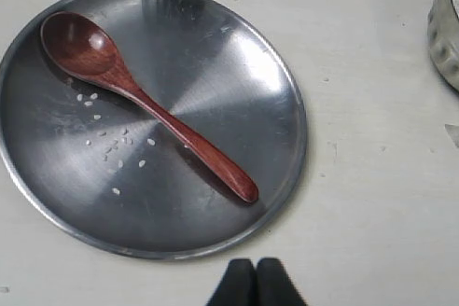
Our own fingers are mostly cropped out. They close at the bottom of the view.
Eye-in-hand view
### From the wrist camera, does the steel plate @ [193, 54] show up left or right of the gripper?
My answer: left.

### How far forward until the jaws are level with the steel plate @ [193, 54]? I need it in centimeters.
The steel plate @ [193, 54] is 24.1 cm ahead.

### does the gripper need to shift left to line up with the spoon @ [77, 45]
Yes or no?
yes

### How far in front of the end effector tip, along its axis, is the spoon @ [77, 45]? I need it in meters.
Roughly 0.211 m ahead of the tips.

